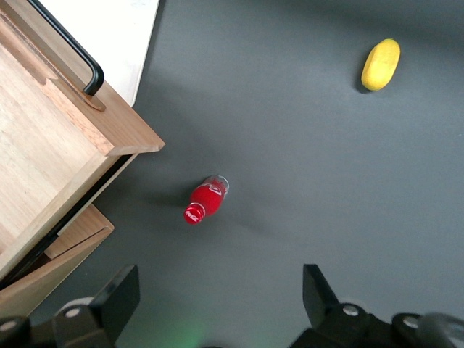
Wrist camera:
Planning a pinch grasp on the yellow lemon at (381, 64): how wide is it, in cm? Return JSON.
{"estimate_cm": 5.4}
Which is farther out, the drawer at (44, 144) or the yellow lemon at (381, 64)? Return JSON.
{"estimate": "yellow lemon"}
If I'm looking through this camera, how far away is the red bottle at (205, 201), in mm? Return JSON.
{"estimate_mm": 442}
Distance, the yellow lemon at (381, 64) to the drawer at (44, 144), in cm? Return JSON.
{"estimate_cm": 53.8}
